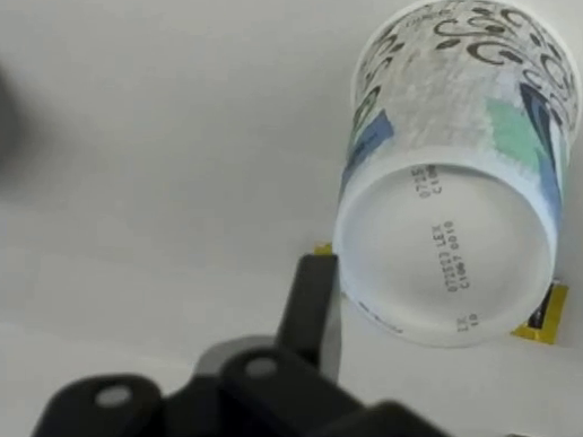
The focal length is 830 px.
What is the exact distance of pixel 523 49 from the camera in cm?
26.1

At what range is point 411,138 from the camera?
0.214m

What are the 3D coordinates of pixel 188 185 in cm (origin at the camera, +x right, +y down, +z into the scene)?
(-4.2, -1.4, 35.8)

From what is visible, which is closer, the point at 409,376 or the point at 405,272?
the point at 405,272

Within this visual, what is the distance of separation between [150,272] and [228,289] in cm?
3.6

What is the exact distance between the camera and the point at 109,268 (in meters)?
0.392

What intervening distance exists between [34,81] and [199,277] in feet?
0.353

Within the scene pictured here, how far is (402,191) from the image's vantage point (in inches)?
8.37

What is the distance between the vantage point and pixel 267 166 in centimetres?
34.4

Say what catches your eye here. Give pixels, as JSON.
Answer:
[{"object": "yellow packet", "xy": [544, 315]}]

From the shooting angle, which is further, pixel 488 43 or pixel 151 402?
pixel 488 43

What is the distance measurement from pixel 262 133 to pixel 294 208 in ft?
0.116

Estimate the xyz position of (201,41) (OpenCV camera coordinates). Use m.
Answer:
(-0.034, -0.068, 0.323)

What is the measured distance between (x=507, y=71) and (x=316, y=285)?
0.430 ft

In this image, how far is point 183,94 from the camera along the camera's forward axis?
1.104ft

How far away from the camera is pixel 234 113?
33.5 centimetres

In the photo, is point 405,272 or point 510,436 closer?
point 405,272

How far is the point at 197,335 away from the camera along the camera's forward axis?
40.0 cm
